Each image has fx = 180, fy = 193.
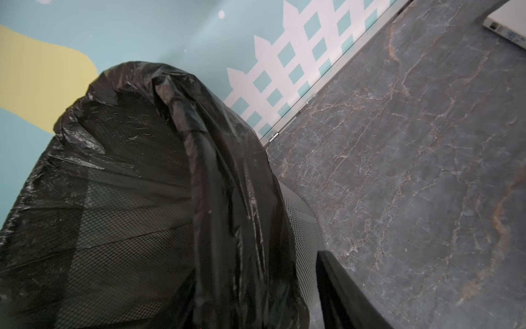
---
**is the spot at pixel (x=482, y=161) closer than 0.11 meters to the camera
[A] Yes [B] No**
[B]

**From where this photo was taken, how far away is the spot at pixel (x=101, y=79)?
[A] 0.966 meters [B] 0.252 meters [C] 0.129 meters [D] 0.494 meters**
[C]

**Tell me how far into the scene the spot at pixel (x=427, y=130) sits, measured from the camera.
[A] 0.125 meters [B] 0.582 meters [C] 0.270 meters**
[C]

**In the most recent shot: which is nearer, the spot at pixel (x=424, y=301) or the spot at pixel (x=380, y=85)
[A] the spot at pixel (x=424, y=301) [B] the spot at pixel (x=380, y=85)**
[A]

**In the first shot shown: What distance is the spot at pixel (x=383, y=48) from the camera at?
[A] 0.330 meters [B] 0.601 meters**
[A]

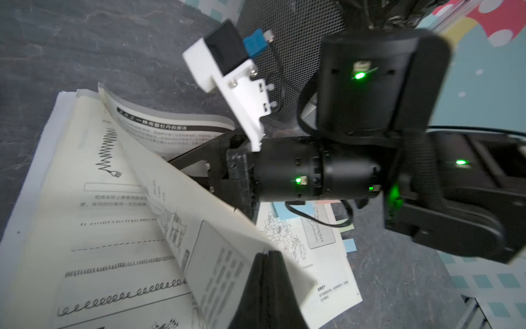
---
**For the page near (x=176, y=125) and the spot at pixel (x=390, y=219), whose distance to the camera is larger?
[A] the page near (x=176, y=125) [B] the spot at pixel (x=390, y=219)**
[A]

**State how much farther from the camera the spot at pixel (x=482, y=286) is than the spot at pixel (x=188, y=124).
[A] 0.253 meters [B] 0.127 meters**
[A]

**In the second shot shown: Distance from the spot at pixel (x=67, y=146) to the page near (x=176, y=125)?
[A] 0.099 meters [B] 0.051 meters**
[A]

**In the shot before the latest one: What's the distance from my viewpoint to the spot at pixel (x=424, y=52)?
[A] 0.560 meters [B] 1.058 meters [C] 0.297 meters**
[C]

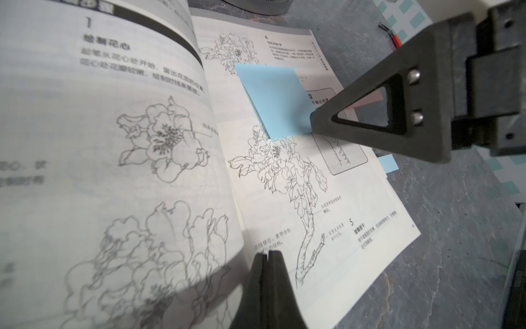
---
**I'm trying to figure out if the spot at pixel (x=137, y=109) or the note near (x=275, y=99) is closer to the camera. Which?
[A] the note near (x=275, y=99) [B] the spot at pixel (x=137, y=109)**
[B]

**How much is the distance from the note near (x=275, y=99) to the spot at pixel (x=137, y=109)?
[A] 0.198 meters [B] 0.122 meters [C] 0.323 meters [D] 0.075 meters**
[B]

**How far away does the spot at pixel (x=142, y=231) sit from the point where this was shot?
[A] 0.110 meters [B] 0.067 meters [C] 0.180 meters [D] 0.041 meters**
[B]

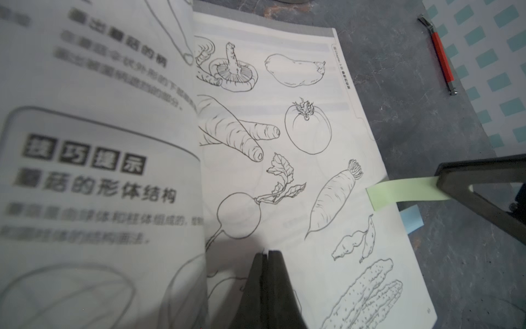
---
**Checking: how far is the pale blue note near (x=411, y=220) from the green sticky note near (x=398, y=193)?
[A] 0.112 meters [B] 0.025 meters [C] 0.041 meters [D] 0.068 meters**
[C]

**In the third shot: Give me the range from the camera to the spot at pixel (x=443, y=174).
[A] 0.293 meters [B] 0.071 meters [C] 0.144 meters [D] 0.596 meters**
[A]

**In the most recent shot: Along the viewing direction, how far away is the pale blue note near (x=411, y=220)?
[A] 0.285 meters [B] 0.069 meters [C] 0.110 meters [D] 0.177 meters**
[D]

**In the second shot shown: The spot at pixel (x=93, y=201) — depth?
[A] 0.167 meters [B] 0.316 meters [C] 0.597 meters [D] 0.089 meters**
[A]

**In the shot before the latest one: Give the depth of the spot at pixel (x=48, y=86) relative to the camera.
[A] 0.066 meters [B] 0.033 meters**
[A]

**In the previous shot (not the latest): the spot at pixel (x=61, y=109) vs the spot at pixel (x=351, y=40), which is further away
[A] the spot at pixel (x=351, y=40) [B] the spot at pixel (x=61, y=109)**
[A]

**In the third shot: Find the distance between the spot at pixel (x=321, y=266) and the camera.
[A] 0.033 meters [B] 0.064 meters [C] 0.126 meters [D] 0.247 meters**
[C]

